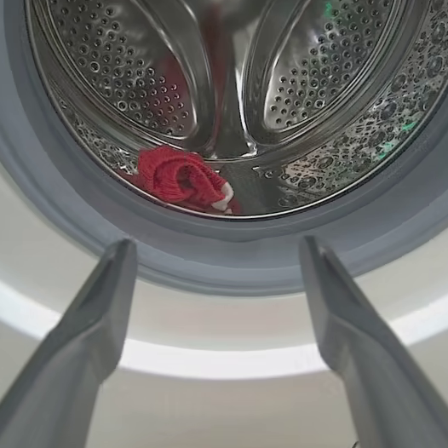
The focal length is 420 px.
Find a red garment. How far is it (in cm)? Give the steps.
Location: (175, 178)
Opposite edges: (180, 205), (196, 154)
Size in the image = sqrt((196 - 180)^2 + (205 - 154)^2) = 53 px
Actual size ≈ 4.5 cm
Distance = focal length * actual size / size in the image = 420 * 4.5 / 53 = 35.7 cm
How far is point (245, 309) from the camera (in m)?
0.313
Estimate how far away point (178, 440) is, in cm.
38.3
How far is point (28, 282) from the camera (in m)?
0.280
